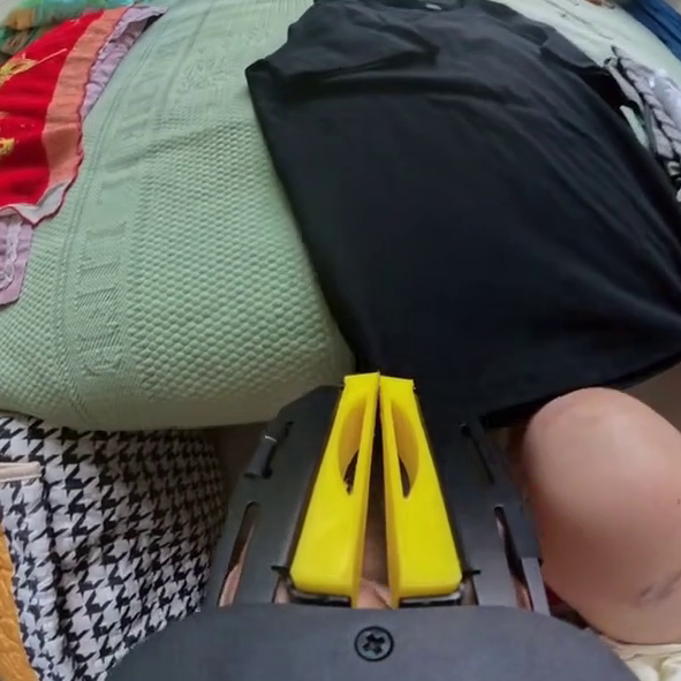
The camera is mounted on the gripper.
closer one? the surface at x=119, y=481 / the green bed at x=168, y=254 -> The green bed at x=168, y=254 is nearer the lens.
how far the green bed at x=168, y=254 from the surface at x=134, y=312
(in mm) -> Estimated: 59 mm.
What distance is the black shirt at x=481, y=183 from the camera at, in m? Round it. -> 0.28 m, roughly.
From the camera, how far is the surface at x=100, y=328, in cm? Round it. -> 25 cm or so.
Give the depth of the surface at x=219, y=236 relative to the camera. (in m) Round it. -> Maybe 0.28 m.
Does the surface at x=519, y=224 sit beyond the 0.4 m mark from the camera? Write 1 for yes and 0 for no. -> 0
